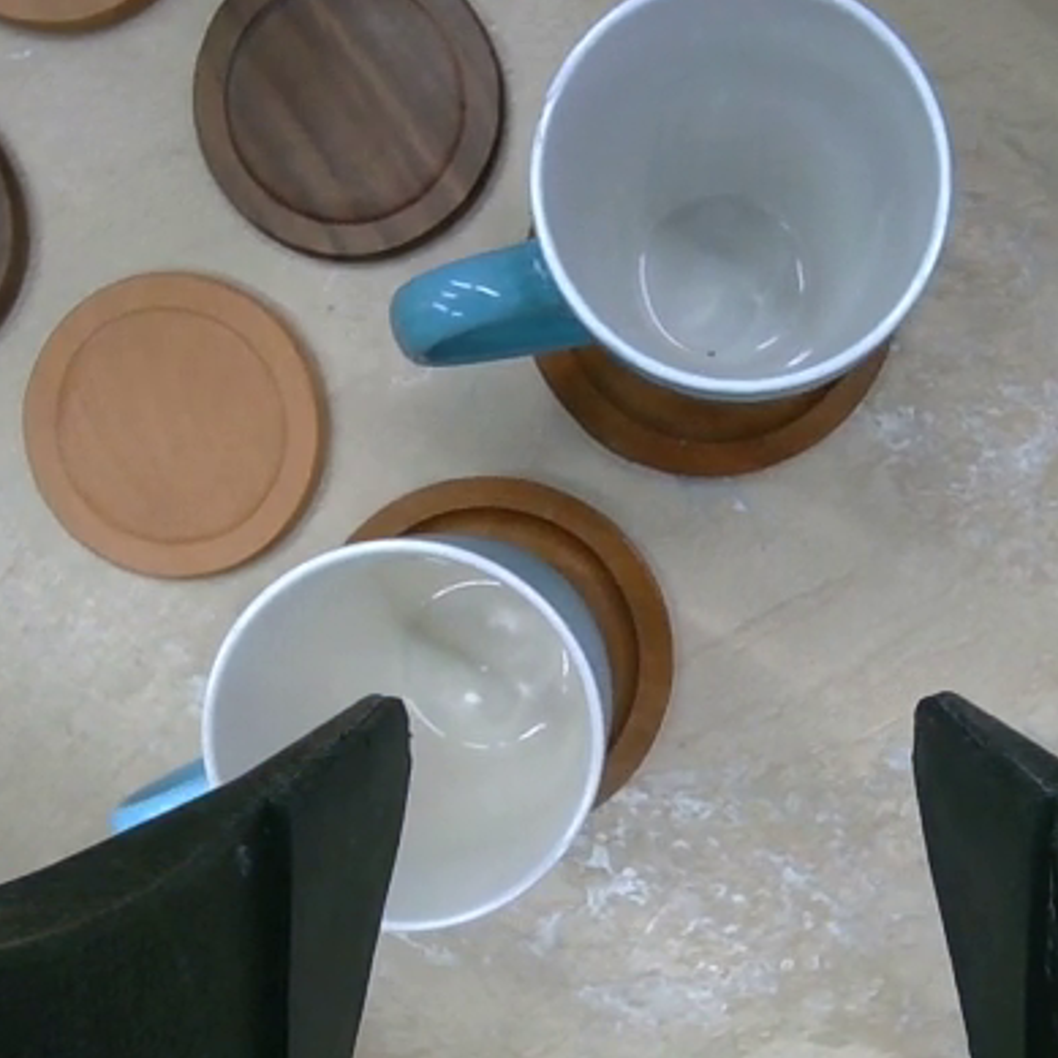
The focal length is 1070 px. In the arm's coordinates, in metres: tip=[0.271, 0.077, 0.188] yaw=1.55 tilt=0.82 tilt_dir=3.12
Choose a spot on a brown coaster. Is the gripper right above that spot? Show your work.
Brown coaster: pixel (352, 88)
Spot straight below the gripper: (667, 611)
Offset right in the image ≈ -0.091 m
Offset up in the image ≈ 0.152 m
Image right, in the arm's axes = (cos(yaw), sin(yaw)) = (cos(1.55), sin(1.55)) = (0.021, 1.000)
Image up, in the arm's axes = (-sin(yaw), cos(yaw)) = (-1.000, 0.021)
Move = offset right × image right + offset up × image up = -0.091 × (0.021, 1.000) + 0.152 × (-1.000, 0.021) = (-0.154, -0.088) m
Goal = tip + move = (0.271, 0.077) + (-0.154, -0.088) = (0.117, -0.011) m
Distance to move = √((-0.154)² + (-0.088)²) = 0.177 m
Lined up (within 0.02 m)? 0.177 ≥ 0.02, so no
